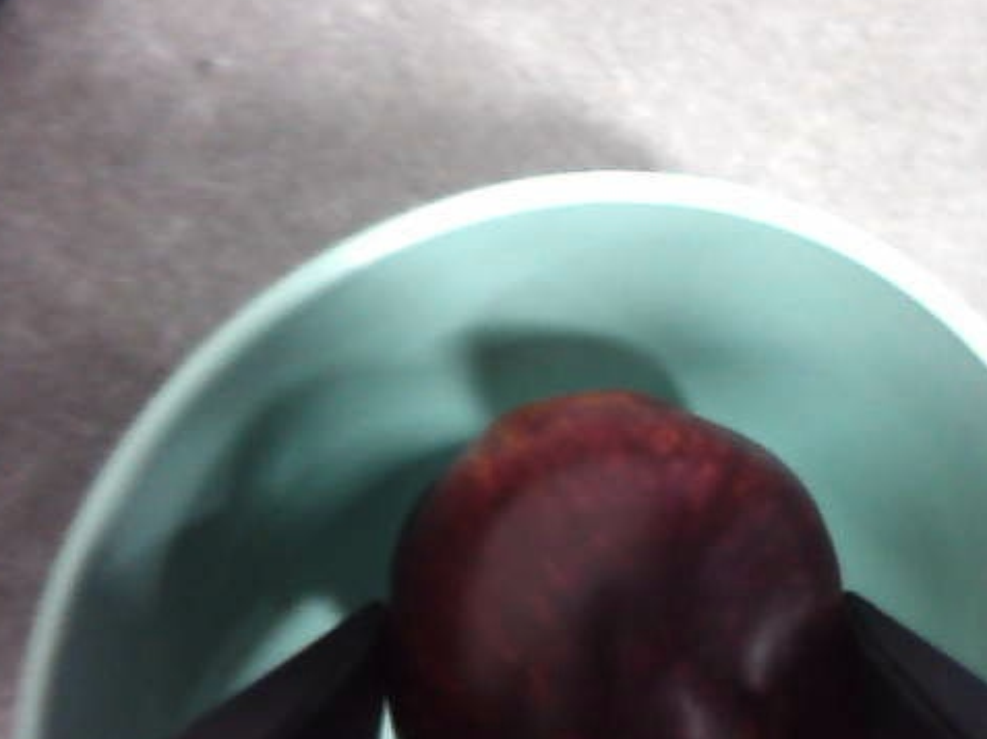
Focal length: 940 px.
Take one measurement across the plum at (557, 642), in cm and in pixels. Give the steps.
True size ≈ 5.2 cm
Edges: (396, 642), (847, 642)
Apparent size = 847 − 396 = 451 px
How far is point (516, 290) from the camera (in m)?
0.12
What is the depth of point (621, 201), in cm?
10.4
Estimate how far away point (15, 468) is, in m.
0.14
